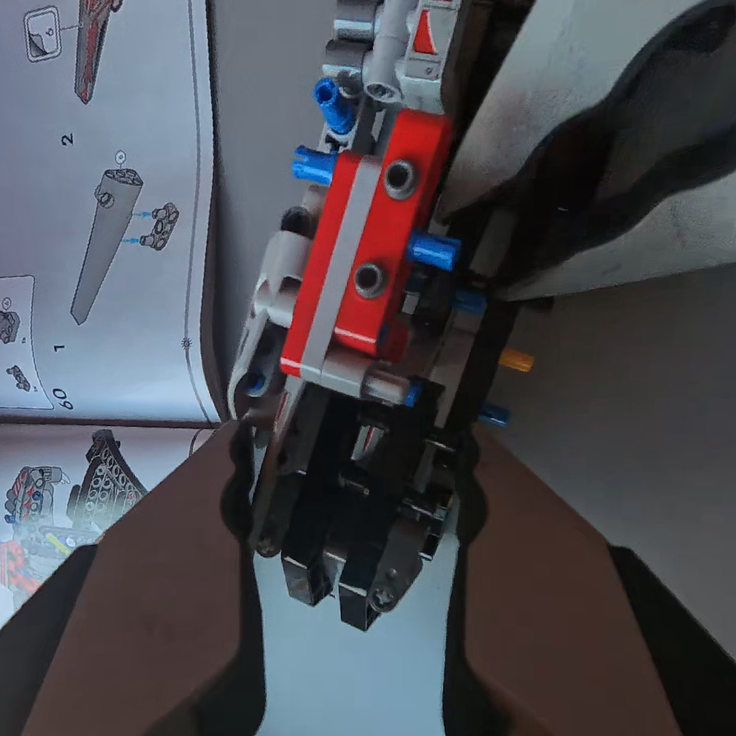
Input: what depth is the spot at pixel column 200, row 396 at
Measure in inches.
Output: approx. 8 inches
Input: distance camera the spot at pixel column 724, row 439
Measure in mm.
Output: approx. 161 millimeters
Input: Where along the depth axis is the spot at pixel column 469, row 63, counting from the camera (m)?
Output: approx. 0.13 meters
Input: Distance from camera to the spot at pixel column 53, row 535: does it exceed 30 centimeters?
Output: no
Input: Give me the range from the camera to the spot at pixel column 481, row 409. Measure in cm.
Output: approx. 14 centimeters
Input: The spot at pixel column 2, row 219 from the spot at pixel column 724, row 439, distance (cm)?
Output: approx. 27 centimeters
